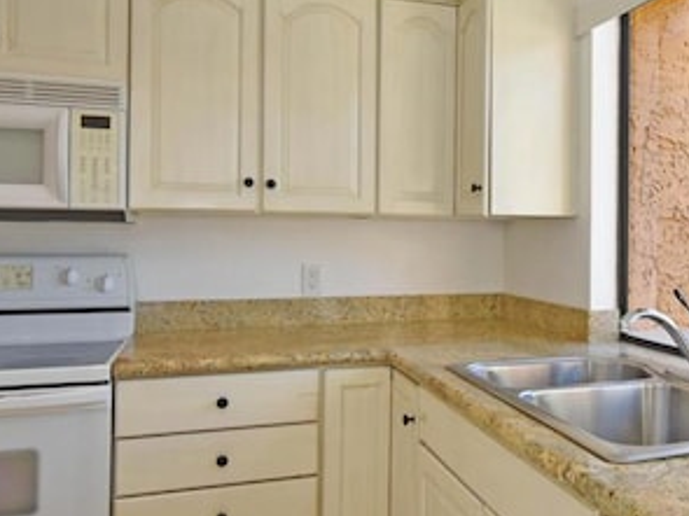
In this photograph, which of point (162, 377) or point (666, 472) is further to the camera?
point (162, 377)

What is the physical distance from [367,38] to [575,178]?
2.78ft

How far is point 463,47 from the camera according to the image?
2.36m

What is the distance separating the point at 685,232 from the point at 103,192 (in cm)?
179

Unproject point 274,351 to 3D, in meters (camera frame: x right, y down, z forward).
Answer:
(-0.19, 0.27, 2.04)

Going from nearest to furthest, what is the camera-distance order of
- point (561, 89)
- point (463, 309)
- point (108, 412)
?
point (108, 412), point (561, 89), point (463, 309)

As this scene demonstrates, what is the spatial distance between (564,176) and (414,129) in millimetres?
537

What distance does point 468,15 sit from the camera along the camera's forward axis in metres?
2.33

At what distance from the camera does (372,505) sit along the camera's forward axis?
2.05 meters

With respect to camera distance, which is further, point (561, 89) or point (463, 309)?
point (463, 309)

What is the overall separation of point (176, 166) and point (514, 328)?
129 cm

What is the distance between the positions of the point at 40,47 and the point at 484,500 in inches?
69.4

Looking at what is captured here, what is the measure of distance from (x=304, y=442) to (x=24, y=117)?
47.7 inches

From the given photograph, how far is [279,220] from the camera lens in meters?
2.58

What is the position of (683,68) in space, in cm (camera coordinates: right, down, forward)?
(109, -61, 209)

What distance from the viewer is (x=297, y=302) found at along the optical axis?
2.57 metres

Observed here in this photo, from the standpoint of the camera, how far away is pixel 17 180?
2.15 m

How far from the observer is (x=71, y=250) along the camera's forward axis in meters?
2.43

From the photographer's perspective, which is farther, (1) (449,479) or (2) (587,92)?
(2) (587,92)

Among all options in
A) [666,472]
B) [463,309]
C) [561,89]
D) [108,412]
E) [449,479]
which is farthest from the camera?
[463,309]

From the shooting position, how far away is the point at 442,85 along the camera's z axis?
2.39 metres

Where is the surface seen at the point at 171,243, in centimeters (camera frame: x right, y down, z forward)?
(-58, -5, 250)

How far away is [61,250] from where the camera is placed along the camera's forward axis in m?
2.42
